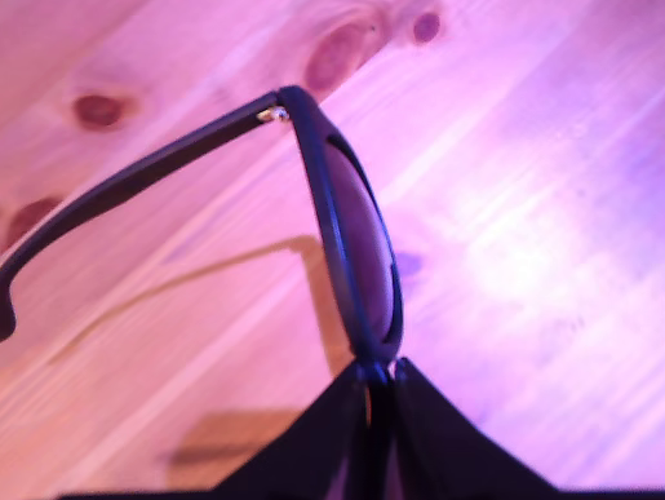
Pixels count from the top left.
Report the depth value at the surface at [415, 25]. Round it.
0.25 m
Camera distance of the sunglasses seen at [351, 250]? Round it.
0.12 m
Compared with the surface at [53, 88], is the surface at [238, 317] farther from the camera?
no
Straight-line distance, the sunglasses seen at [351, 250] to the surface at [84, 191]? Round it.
0.18 m
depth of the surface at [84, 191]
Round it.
0.26 m
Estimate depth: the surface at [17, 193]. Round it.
0.27 m
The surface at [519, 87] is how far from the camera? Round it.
0.24 m
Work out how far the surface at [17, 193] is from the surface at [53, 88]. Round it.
0.05 m
